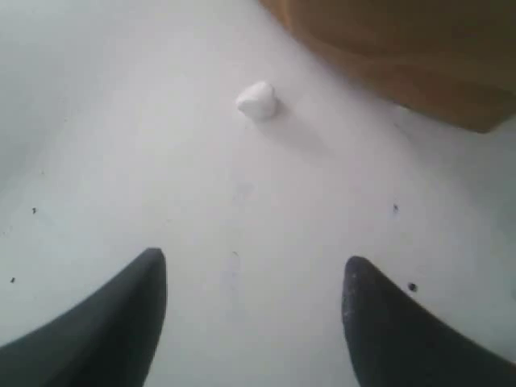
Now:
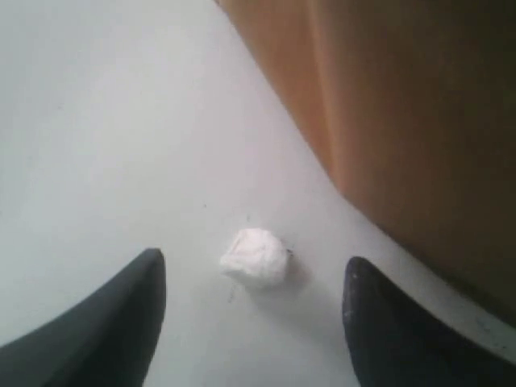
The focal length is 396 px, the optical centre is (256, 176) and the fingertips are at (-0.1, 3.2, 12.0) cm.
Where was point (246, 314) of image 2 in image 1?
[254, 134]
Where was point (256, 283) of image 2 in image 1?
[259, 115]
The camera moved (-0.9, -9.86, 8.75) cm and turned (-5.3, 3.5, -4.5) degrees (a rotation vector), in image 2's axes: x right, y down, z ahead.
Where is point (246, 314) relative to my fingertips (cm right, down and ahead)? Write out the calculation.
Same point in image 1: (254, 134)
Lens distortion: small
Corrected for the turn = (254, 134) rotated by (5.3, -3.5, 4.5) degrees = (234, 95)
Parallax in y = 95 - 314 = -219 px
Pixels from centre = 95 - 176 = -81 px
Depth = (focal length * move down - pixels from centre * move ahead) / parallax = (396 * (-9.86) - (-81) * 8.75) / (-219) = (-3904.56 - (-708.75)) / (-219) = -3195.81 / (-219) = 14.6 cm
Right of the camera = (x - centre x) * depth / focal length = (246 - 256) * 14.6 / 396 = -0.4 cm
Down from the camera = (y - centre y) * depth / focal length = (314 - 176) * 14.6 / 396 = 5.1 cm
From the fingertips = (right, down, depth) - fingertips = (-0.4, 5.1, 14.6) - (-0.1, 3.2, 12.0) = (-0.3, 1.9, 2.6) cm
If I closed now, would that point be between the fingertips? no
